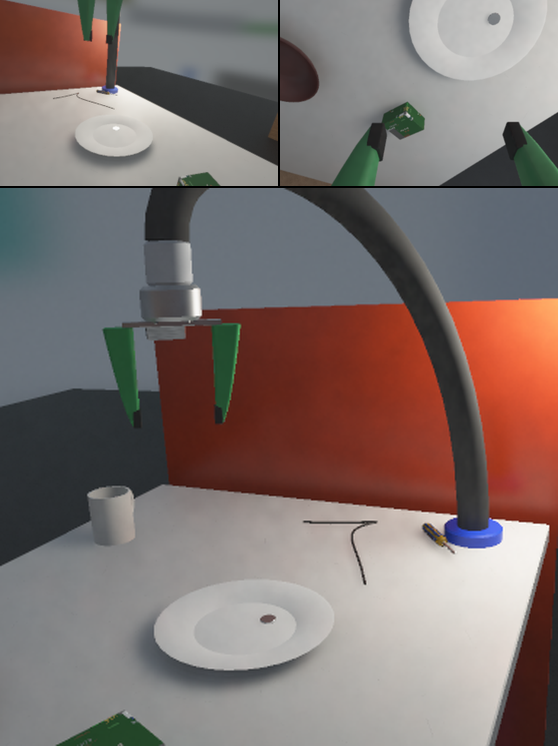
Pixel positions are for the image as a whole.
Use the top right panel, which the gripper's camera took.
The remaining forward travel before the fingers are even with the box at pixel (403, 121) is 224 mm.
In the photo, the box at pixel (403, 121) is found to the left of the gripper.
